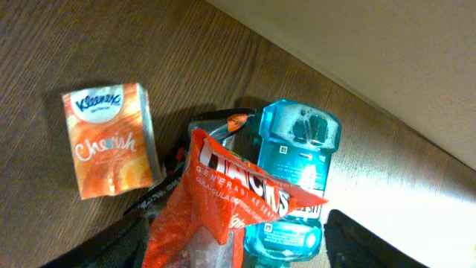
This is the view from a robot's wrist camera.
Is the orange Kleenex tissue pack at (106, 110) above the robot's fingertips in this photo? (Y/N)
Y.

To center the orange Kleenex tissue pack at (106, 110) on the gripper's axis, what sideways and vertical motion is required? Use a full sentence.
For a straight-on approach to the orange Kleenex tissue pack, shift the end effector 3.3 in to the left and 0.8 in up.

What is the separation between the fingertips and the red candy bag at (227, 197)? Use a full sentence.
From the end effector fingertips to the red candy bag it is 1.1 in.

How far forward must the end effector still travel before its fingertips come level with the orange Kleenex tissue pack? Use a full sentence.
The forward distance from the fingertips along the gripper's pointing direction to the orange Kleenex tissue pack is 2.9 in.

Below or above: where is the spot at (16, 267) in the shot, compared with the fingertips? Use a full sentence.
In the shot, the spot at (16, 267) is below the fingertips.

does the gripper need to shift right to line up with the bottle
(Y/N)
Y

